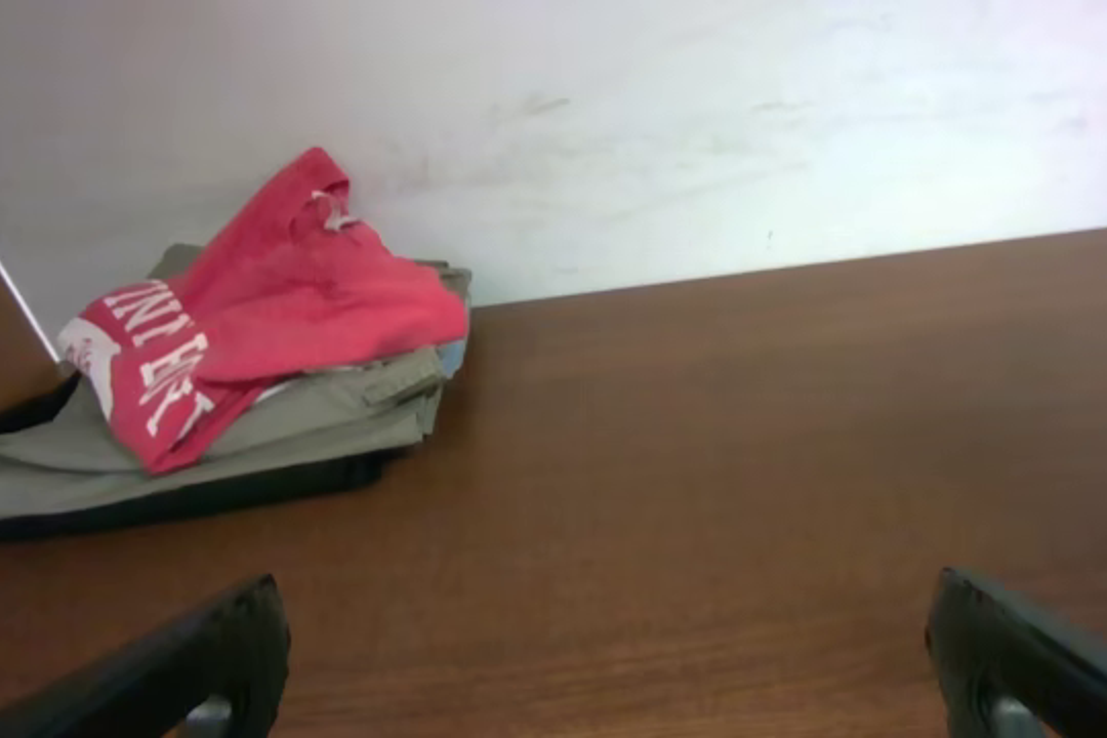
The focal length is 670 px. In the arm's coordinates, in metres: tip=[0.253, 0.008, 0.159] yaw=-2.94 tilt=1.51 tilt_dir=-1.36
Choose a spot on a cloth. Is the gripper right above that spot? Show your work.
Cloth: pixel (294, 300)
Going straight down, the gripper lands: below the image
Offset right in the image ≈ -0.226 m
Offset up in the image ≈ 0.344 m
Image right, in the arm's axes = (cos(yaw), sin(yaw)) = (cos(-2.94), sin(-2.94)) = (-0.980, -0.200)
Image up, in the arm's axes = (-sin(yaw), cos(yaw)) = (0.200, -0.980)
Move = offset right · image right + offset up · image up = -0.226 · (-0.980, -0.200) + 0.344 · (0.200, -0.980) = (0.290, -0.292) m
New position = tip + move = (0.253, 0.008) + (0.290, -0.292) = (0.543, -0.284) m
Length of the move = √(0.290² + (-0.292)²) = 0.412 m
Lined up (within 0.02 m)? 0.412 ≥ 0.02, so no
